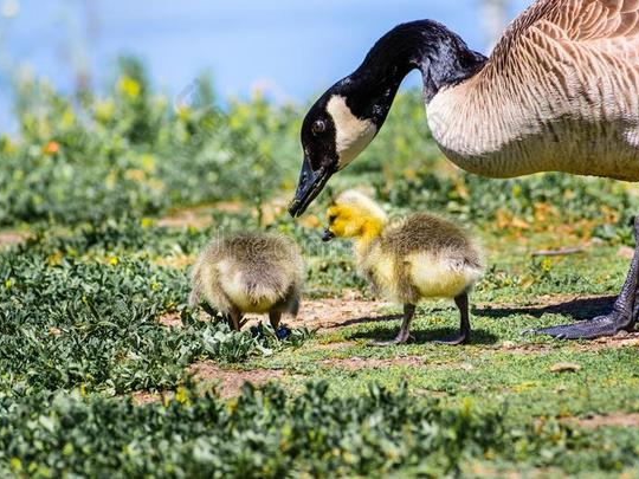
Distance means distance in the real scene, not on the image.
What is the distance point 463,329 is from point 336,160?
3.34 m

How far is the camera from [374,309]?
55.2 feet

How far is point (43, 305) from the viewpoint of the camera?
15481 mm

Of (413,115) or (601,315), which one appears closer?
(601,315)

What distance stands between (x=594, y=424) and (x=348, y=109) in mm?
6816

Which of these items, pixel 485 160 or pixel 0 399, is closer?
pixel 0 399

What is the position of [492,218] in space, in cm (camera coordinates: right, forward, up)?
(179, 2310, 22)

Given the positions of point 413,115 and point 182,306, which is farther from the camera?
point 413,115

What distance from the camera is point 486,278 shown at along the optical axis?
1805 centimetres

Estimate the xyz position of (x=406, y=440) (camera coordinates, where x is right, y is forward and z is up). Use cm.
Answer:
(36, 928, -83)

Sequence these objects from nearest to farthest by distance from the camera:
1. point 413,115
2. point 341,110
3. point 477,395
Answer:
point 477,395 → point 341,110 → point 413,115

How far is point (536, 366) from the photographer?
40.2 feet

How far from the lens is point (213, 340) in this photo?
13.2 metres

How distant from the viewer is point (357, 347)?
543 inches

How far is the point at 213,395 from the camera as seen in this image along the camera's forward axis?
1147cm

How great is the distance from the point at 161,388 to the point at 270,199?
14.8 m

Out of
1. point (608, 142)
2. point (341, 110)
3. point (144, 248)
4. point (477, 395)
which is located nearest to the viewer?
point (477, 395)

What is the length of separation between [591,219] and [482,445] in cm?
1344

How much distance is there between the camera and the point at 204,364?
42.6 feet

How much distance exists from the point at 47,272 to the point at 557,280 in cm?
401

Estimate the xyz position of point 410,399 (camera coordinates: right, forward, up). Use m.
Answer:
(0.42, 10.51, -0.75)

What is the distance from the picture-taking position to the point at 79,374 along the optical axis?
12477 millimetres

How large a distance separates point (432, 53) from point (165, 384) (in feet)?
15.1
